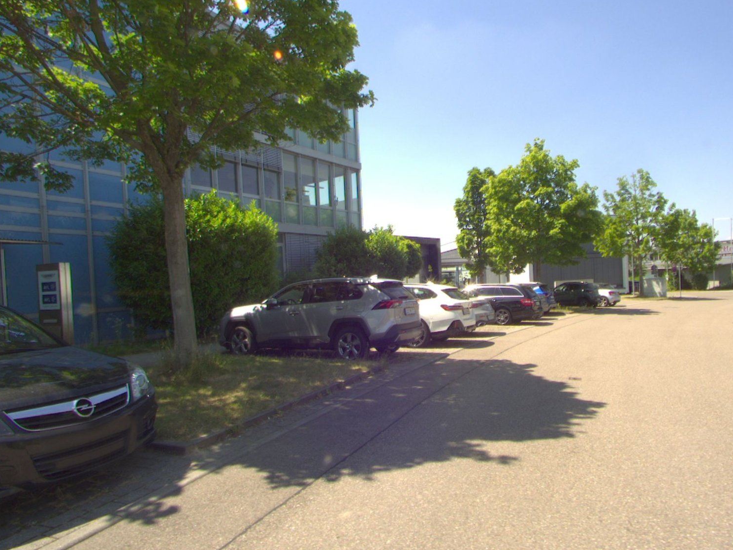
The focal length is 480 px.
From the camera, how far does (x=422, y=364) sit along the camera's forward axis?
29.7 ft

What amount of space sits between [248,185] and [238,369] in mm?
16993

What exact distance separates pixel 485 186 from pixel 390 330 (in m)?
19.6

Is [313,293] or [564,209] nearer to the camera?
[313,293]

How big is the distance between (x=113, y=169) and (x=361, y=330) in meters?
10.9

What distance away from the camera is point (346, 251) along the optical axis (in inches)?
810

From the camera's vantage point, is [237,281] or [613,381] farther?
[237,281]

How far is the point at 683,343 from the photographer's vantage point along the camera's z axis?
11.9m

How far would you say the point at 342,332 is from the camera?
9399 mm

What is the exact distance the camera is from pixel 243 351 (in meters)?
10.6

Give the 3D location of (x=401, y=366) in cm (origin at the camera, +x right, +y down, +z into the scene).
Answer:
(67, 165, 897)

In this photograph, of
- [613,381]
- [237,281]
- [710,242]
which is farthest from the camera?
[710,242]

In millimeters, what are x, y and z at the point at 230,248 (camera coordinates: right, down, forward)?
(-3771, -695, 13754)

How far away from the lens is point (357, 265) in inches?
797

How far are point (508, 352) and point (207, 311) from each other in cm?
805

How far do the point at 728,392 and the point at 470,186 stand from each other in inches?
941

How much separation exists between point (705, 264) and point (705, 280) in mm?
2984

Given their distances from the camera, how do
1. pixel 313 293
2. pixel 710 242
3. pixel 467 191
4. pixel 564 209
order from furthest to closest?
1. pixel 710 242
2. pixel 467 191
3. pixel 564 209
4. pixel 313 293

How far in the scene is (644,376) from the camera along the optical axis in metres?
7.76

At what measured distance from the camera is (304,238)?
22994 millimetres

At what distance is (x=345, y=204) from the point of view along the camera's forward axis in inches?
1096

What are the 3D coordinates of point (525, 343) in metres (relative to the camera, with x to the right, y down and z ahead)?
(4.12, 1.72, 12.22)

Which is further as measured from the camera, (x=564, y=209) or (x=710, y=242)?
(x=710, y=242)
